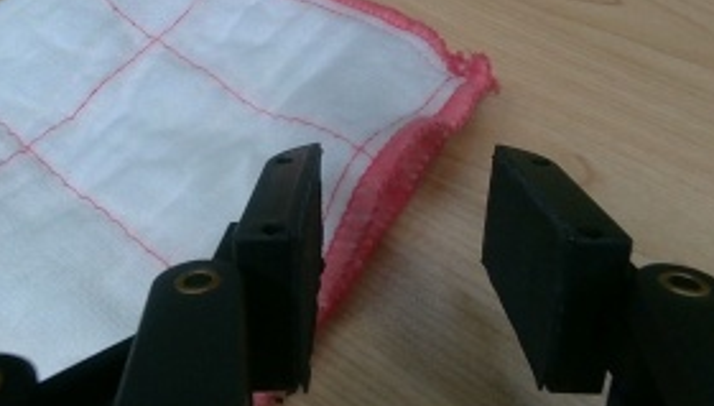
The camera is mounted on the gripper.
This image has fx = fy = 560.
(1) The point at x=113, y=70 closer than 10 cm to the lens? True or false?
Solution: false
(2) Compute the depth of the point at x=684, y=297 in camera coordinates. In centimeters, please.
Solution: 6.4 cm
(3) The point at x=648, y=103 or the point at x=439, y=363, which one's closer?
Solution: the point at x=439, y=363
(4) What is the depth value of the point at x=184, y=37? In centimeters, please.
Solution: 15.5 cm
